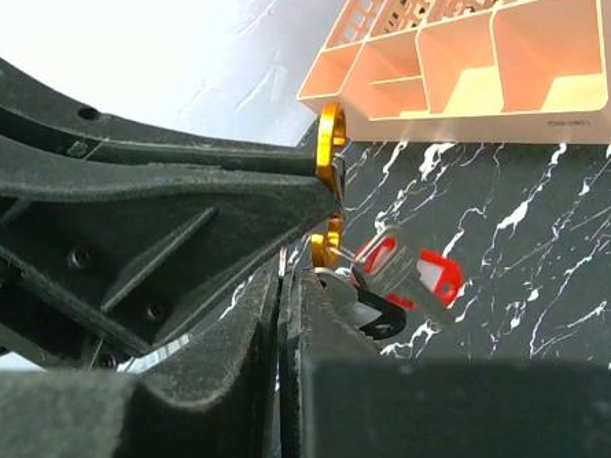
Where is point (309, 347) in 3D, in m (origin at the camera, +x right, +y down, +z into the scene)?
(0.001, 0.019, 0.088)

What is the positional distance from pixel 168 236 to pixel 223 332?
0.251ft

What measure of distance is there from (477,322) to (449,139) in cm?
18.3

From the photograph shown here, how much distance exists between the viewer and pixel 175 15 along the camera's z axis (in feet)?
2.12

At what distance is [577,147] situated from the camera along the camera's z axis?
1.278ft

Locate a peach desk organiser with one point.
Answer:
[490,48]

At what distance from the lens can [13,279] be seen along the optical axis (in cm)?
15.5

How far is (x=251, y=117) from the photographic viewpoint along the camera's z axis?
2.378 ft

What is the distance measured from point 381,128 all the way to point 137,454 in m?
0.53

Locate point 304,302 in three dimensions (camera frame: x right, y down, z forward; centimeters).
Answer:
(0.0, 1.5, 11.2)

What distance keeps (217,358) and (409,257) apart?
106mm

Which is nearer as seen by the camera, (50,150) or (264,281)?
(264,281)

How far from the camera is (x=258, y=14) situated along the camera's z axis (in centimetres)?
67.6

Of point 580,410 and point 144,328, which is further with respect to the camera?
point 144,328

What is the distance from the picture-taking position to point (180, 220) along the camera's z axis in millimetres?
162

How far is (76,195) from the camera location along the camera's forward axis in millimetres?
146

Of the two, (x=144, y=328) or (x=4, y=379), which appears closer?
(x=4, y=379)

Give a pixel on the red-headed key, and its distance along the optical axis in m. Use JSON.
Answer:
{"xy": [413, 274], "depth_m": 0.179}

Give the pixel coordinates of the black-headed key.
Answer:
(379, 320)

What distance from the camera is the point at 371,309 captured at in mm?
175
